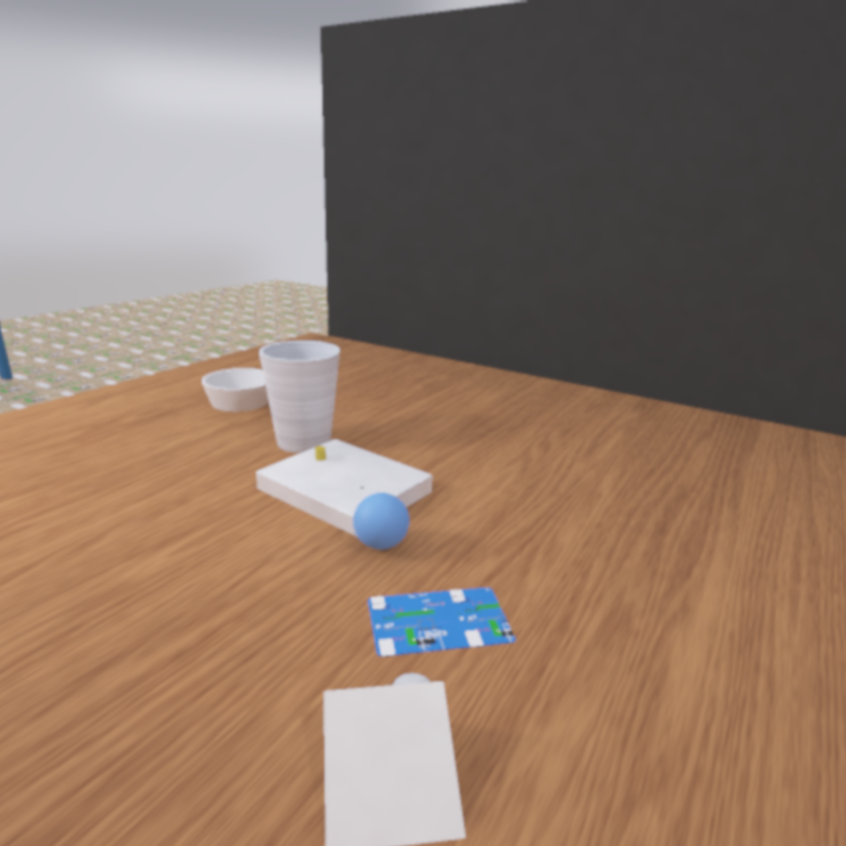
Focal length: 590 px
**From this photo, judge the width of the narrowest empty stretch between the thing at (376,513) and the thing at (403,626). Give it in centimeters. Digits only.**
5

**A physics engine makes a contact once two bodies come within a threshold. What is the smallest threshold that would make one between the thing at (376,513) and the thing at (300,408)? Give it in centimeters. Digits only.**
16

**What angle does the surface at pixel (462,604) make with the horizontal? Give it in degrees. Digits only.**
0

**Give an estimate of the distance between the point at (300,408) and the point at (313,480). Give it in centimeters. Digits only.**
10

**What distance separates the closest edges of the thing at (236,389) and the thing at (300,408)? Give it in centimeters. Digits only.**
8

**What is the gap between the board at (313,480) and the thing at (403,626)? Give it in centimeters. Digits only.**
8

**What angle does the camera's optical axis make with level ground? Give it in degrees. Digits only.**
21

